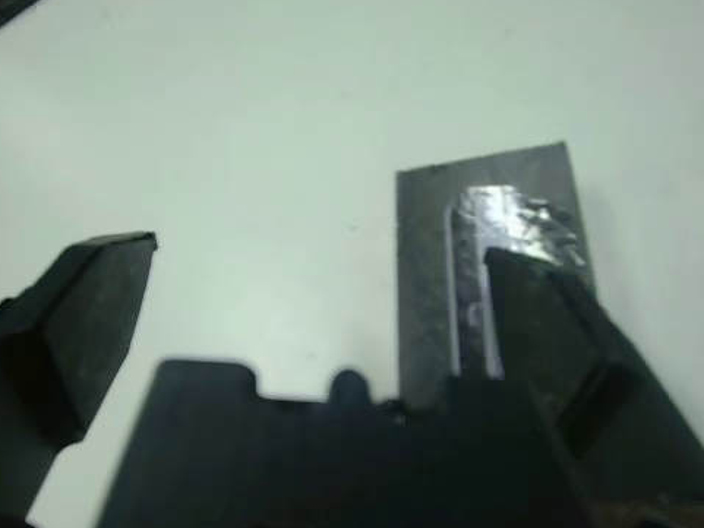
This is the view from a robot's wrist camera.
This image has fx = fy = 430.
How far is the spot at 650,129 from the spot at 180,19 (mm)? Roughly is fine. Spell it out.
Two hundred eighty-seven millimetres.
For the spot at 180,19 and the spot at 51,479, whose distance to the camera is larger?
The spot at 180,19.
Camera distance of the spot at 221,19 (mm)? Roughly is fine. Spell it out.
Two hundred eighty-one millimetres.
From the spot at 51,479, how far is the spot at 394,75 (mm)? Roughly is fine. Spell it out.
Two hundred thirty-seven millimetres.
The spot at 693,359 and the spot at 600,24: distance (mm)? Roughly is fine. Spell it out.
One hundred thirty-eight millimetres.
Along the viewing direction, how far away is the spot at 650,129 (mm)? Roughly is fine. Spell it out.
One hundred sixty-two millimetres.
Do you think the spot at 693,359 or the spot at 600,24 is closer to the camera?
The spot at 693,359.
Please report the distance between the lens and the spot at 394,75. I need it in mm. Roughly is fine. Spell it out.
Two hundred twelve millimetres.
